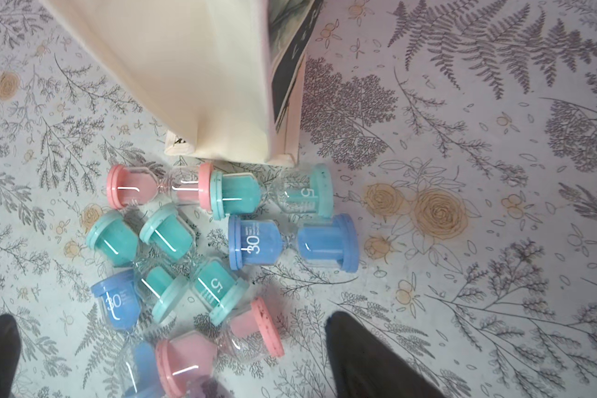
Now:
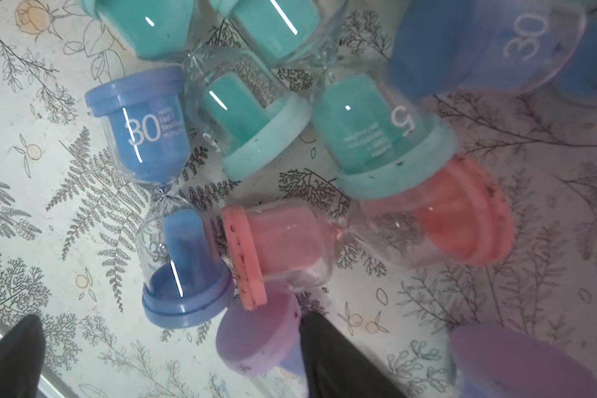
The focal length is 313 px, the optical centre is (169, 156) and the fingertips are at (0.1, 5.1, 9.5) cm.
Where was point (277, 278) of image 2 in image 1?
[179, 375]
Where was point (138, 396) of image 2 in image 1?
out of view
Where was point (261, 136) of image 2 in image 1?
[163, 297]
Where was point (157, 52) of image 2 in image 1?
[121, 263]
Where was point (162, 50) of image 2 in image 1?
[123, 262]
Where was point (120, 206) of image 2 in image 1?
[113, 348]
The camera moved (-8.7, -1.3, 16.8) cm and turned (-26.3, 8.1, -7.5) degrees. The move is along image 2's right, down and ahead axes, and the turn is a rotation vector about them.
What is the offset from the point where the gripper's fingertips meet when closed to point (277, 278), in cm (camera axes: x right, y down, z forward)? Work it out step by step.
Same point in image 1: (179, 375)
Lens distortion: small
Corrected for the turn = (179, 375) rotated by (26.3, -8.1, 7.5) degrees = (121, 202)
Shift in x = 121 - 277 = -156 px
Pixels from centre = 121 - 169 = -48 px
Depth = (focal length * move right - pixels from centre * move ahead) / shift = (313 * (-8.7) - (-48) * 16.8) / (-156) = (-2723.1 - (-806.4)) / (-156) = -1916.7 / (-156) = 12.3 cm
Right of the camera ~ 4.2 cm
Down from the camera ~ 4.4 cm
Offset = (right, down, depth) - fingertips = (4.2, 4.4, 12.3) - (0.1, 5.1, 9.5) = (4.1, -0.7, 2.8) cm
Would the fingertips close on that exact spot? no
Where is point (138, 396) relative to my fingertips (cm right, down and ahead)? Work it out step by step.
Same point in image 1: out of view, so can't triangulate
Depth ~ 18.8 cm
Right of the camera ~ -1.9 cm
Down from the camera ~ 13.5 cm
Offset = (right, down, depth) - fingertips = (-1.9, 13.5, 18.8) - (0.1, 5.1, 9.5) = (-2.0, 8.4, 9.3) cm
Would the fingertips close on that exact spot? no
